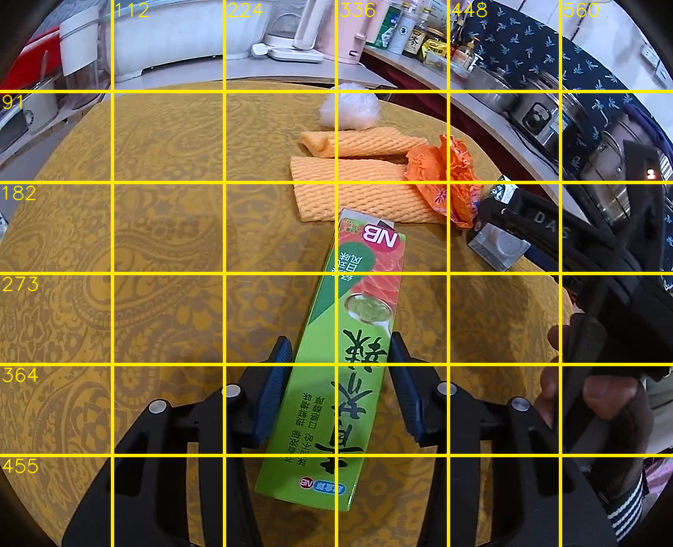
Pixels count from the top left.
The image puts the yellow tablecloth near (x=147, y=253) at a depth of 130 millimetres.
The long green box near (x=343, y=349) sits 102 millimetres from the camera.
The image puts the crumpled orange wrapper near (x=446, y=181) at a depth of 192 millimetres.
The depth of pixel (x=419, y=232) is 201 millimetres.
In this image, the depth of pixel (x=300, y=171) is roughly 179 millimetres.
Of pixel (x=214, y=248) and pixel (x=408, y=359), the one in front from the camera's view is pixel (x=408, y=359).
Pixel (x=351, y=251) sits 129 millimetres from the camera.
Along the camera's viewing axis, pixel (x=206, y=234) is 149 millimetres out.
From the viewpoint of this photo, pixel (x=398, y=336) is 110 millimetres away.
